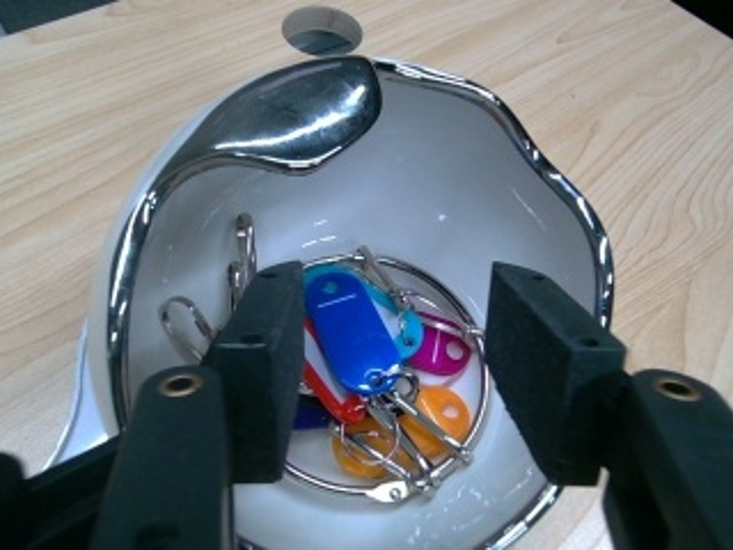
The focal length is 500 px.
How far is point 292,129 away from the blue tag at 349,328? 7.7 cm
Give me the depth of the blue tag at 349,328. 16.1 cm
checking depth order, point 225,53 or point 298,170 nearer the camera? point 298,170
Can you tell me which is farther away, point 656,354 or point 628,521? point 656,354
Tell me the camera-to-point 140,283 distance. 9.9 cm
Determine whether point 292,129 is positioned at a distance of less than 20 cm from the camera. yep
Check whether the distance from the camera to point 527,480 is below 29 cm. yep
